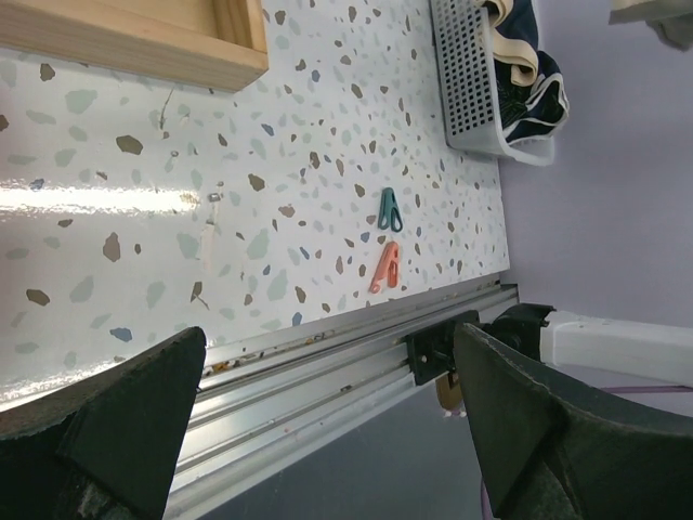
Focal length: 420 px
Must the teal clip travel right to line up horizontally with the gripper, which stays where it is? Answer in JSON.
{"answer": false}
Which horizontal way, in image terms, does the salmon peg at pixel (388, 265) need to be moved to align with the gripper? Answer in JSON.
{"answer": "left"}
